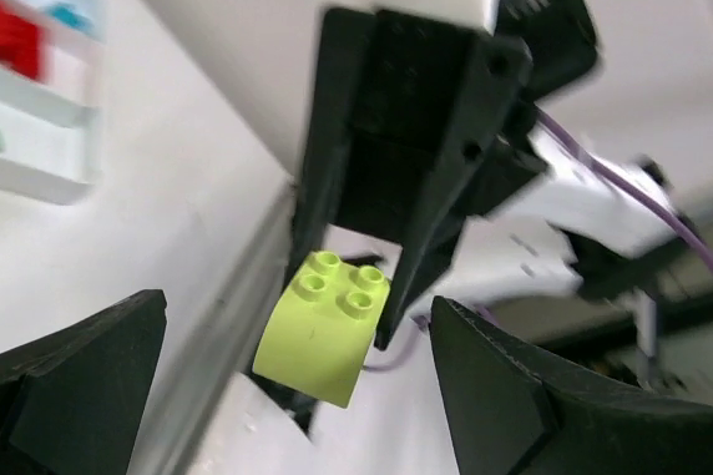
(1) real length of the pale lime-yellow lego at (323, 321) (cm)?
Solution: 4.7cm
